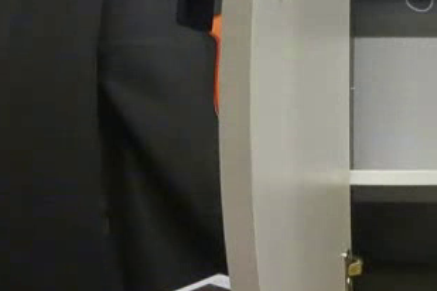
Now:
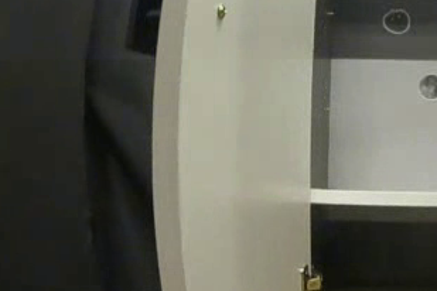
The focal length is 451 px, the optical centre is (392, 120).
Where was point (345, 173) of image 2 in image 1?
[375, 153]
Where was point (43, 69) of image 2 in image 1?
[53, 59]
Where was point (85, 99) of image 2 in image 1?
[98, 88]
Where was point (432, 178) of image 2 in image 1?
out of view
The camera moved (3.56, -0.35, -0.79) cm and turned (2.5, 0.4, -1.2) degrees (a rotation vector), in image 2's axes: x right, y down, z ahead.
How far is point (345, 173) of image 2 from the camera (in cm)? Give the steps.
Match in image 1: (375, 153)
Lens distortion: too large to triangulate
Depth: about 67.6 cm
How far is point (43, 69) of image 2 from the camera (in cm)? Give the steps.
Match in image 1: (53, 59)
Lens distortion: too large to triangulate
Depth: about 65.2 cm
